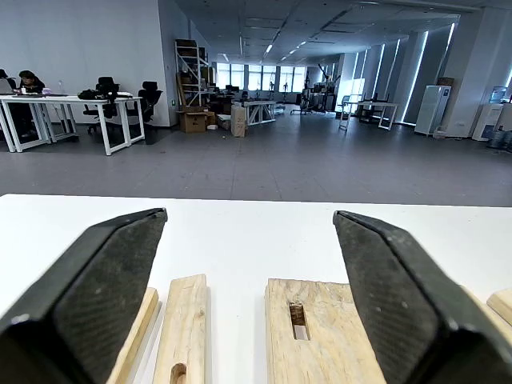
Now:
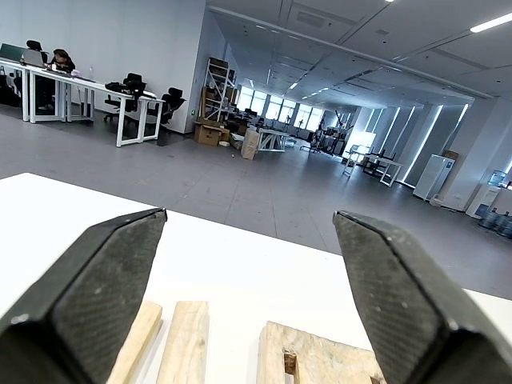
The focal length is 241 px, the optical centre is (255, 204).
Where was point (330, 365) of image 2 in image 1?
[340, 307]
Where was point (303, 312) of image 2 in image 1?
[309, 264]
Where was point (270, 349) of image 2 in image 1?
[274, 304]
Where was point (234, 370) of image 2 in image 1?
[241, 333]
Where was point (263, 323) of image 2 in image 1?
[266, 282]
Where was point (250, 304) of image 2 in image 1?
[252, 268]
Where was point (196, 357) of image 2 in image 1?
[196, 329]
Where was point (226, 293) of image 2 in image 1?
[226, 263]
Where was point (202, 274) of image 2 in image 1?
[198, 250]
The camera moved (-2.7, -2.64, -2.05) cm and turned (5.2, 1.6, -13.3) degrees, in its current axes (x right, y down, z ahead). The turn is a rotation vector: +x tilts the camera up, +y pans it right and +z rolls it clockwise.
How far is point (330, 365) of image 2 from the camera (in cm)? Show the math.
Same point in image 1: (340, 307)
Lens distortion: small
Corrected for the turn = (340, 307) rotated by (-5.2, -1.6, 13.3) degrees = (307, 350)
Shift in x = 307 − 330 = -23 px
Pixels from centre = 307 − 255 = 52 px
Depth = (focal length × move right − pixels from centre × move ahead) ÷ shift = (241 × (-2.7) − 52 × (-2.05)) ÷ (-23) = (-650.7 − (-106.6)) ÷ (-23) = -544.1 ÷ (-23) = 23.7 cm
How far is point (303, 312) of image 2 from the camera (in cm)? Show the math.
Same point in image 1: (309, 264)
Lens distortion: small
Corrected for the turn = (309, 264) rotated by (-5.2, -1.6, 13.3) degrees = (285, 298)
Shift in x = 285 − 303 = -18 px
Pixels from centre = 285 − 255 = 30 px
Depth = (focal length × move right − pixels from centre × move ahead) ÷ shift = (241 × (-2.7) − 30 × (-2.05)) ÷ (-18) = (-650.7 − (-61.5)) ÷ (-18) = -589.2 ÷ (-18) = 32.7 cm
